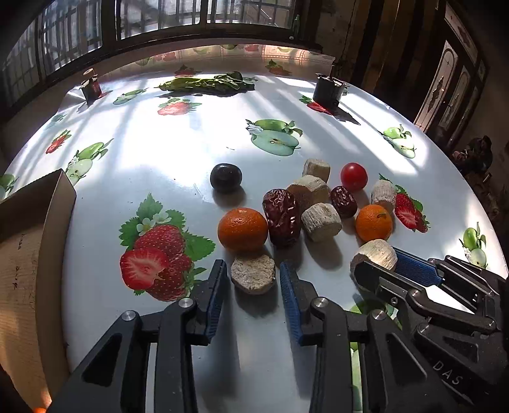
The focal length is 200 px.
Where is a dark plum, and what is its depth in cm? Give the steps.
Position in the image: (226, 176)
Opposite edges: (209, 178), (242, 178)
Span in the image = 242 - 209 = 33 px
Actual span ≈ 2.7 cm
Distance = focal length × actual span / span in the image = 200 × 2.7 / 33 = 16.4 cm
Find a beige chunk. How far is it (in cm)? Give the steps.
Position in the image: (253, 275)
Opposite edges: (231, 280), (275, 269)
Span in the image = √((275 - 231)² + (280 - 269)²) = 45 px
Actual span ≈ 2.7 cm
Distance = focal length × actual span / span in the image = 200 × 2.7 / 45 = 12.0 cm
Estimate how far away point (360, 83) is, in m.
0.960
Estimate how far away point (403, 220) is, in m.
0.170
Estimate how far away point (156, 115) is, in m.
0.249
